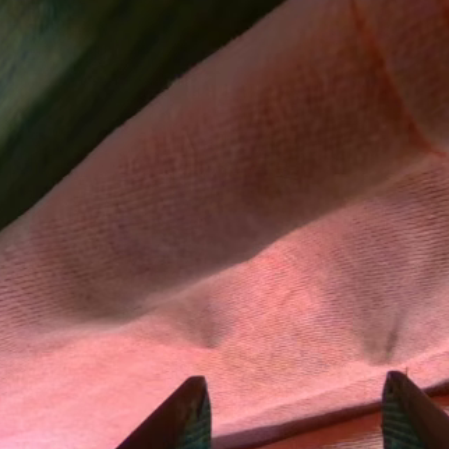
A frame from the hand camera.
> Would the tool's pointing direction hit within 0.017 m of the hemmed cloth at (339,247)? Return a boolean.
false
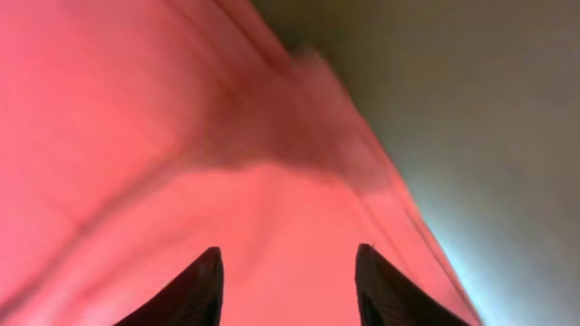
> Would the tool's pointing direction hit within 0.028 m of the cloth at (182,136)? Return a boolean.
false
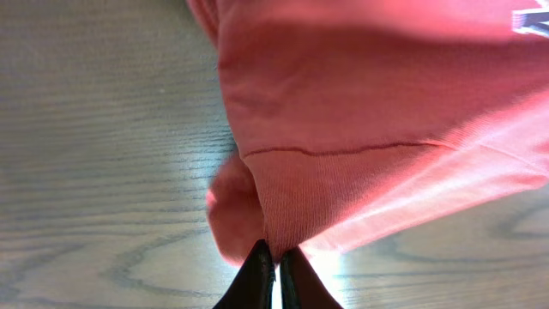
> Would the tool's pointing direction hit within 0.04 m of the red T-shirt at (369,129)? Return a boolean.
false
